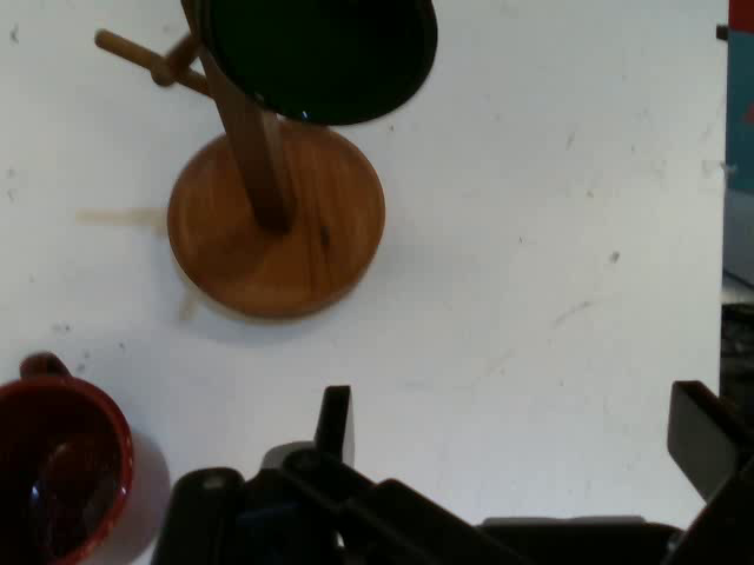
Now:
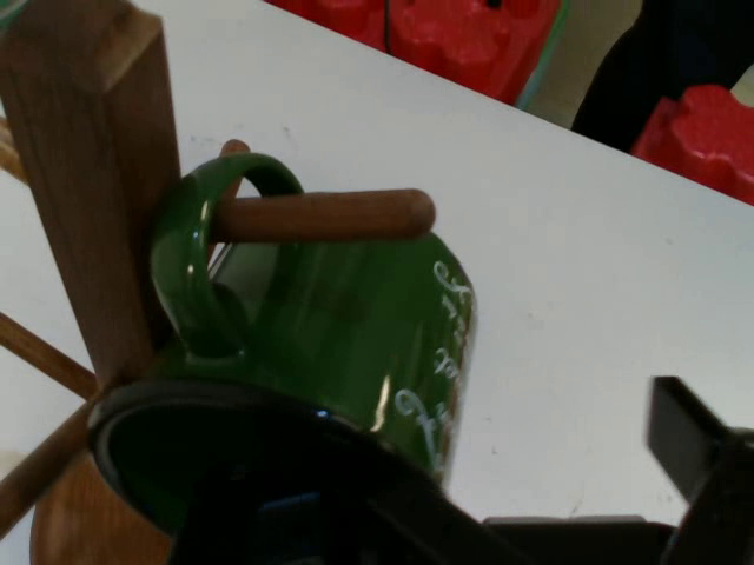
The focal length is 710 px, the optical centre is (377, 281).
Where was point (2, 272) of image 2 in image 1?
[73, 86]
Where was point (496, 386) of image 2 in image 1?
[489, 69]
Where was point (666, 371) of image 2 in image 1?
[629, 21]
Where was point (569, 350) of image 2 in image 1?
[544, 26]
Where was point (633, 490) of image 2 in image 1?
[614, 114]
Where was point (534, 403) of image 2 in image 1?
[523, 73]
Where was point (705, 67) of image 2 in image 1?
out of view
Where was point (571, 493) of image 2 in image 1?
[565, 129]
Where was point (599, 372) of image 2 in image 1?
[572, 36]
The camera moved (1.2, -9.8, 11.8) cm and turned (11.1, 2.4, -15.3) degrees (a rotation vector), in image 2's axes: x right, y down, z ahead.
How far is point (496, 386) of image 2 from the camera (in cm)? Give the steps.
Same point in image 1: (489, 69)
Lens distortion: small
Corrected for the turn = (489, 69) rotated by (-11.1, -2.4, 15.3) degrees = (488, 243)
Shift in y = 243 - 386 = -143 px
Pixels from centre = 243 - 281 = -38 px
Depth = (focal length * move down - pixels from centre * move ahead) / shift = (710 * (-9.8) - (-38) * 11.8) / (-143) = (-6958 - (-448.4)) / (-143) = -6509.6 / (-143) = 45.5 cm
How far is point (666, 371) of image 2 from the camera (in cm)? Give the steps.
Same point in image 1: (629, 21)
Lens distortion: small
Corrected for the turn = (629, 21) rotated by (-11.1, -2.4, 15.3) degrees = (625, 236)
Shift in y = 236 - 371 = -135 px
Pixels from centre = 236 - 281 = -45 px
Depth = (focal length * move down - pixels from centre * move ahead) / shift = (710 * (-9.8) - (-45) * 11.8) / (-135) = (-6958 - (-531)) / (-135) = -6427 / (-135) = 47.6 cm
